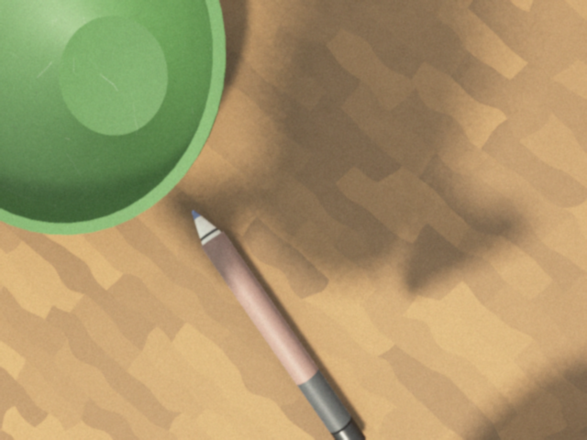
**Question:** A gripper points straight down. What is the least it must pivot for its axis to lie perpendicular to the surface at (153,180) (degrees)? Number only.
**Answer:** 59

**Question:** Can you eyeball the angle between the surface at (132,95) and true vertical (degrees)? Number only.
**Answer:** 90

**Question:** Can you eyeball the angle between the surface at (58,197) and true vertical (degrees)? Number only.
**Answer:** 35

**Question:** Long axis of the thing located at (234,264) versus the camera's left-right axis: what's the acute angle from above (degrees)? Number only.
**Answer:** 55

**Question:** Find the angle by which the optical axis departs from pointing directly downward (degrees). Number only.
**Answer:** 11

